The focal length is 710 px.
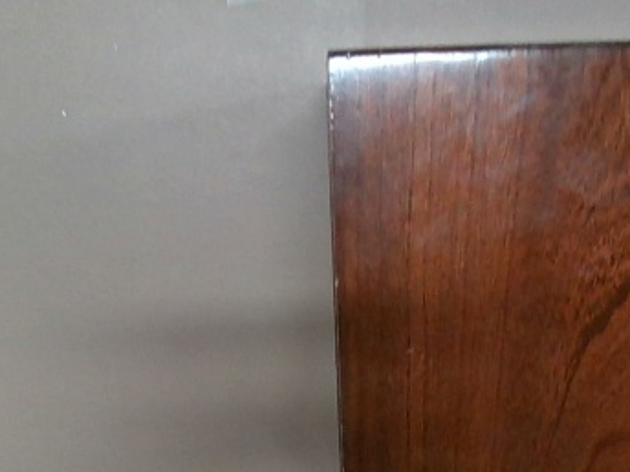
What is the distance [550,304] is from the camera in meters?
0.368

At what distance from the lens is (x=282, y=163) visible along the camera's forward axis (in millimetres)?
572

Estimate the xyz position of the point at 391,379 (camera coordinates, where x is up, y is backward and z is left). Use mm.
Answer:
(-77, -373, -41)

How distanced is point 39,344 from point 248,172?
22.9 centimetres

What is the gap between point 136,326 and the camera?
1.932ft

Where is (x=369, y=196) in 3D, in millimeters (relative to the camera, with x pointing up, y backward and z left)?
(19, -362, -27)

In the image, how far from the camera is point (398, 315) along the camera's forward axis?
1.209 feet

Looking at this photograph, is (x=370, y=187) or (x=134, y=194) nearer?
(x=370, y=187)

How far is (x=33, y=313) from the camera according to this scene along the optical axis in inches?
23.16

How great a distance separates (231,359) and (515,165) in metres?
0.320

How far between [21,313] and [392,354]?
1.179ft

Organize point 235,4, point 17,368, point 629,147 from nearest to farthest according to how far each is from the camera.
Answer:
point 629,147
point 235,4
point 17,368

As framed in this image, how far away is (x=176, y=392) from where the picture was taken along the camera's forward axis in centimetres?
59.5

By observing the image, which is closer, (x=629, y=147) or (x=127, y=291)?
(x=629, y=147)

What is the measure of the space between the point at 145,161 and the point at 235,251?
0.099 metres

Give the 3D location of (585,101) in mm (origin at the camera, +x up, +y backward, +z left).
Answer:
(65, -356, -132)

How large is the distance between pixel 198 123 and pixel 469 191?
27.5 cm

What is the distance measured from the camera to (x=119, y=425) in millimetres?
599

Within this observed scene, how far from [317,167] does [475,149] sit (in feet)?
0.748

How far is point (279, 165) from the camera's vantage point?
1.878ft

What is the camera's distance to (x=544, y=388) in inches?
14.71

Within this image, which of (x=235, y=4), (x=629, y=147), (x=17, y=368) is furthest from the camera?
(x=17, y=368)
